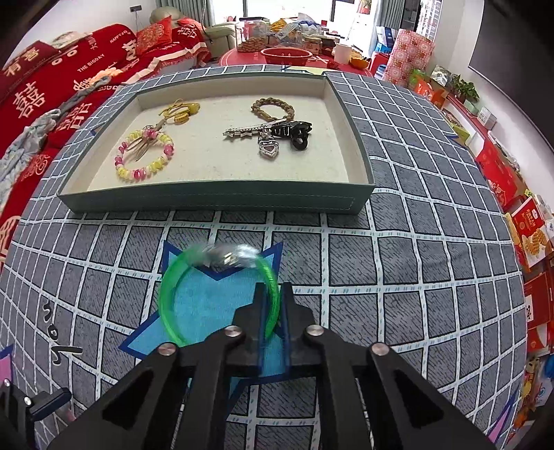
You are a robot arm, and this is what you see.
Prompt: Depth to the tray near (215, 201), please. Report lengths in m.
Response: ~0.144 meters.

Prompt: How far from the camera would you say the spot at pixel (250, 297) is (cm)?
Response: ~12.8 centimeters.

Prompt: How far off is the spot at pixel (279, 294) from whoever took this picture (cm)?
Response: ~12.2 centimeters.

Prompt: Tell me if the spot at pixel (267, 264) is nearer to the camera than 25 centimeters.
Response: Yes.

